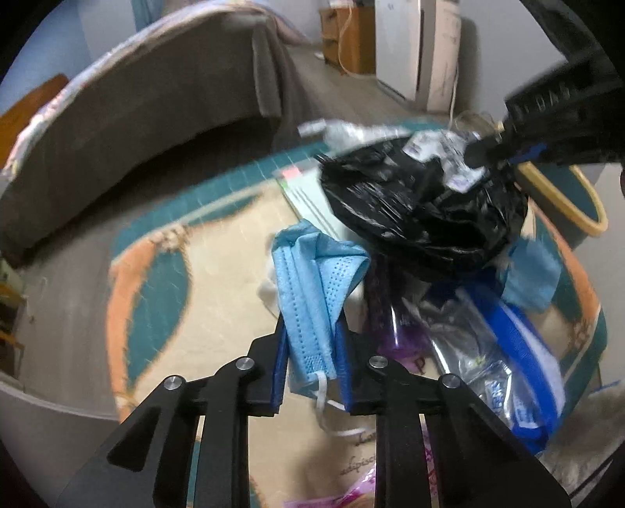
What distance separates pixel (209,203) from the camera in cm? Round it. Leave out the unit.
24
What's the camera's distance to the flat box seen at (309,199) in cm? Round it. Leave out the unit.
19
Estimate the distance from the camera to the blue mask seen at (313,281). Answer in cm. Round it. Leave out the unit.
11
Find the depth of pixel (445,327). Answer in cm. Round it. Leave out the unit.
13
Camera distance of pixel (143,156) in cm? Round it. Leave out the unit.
57
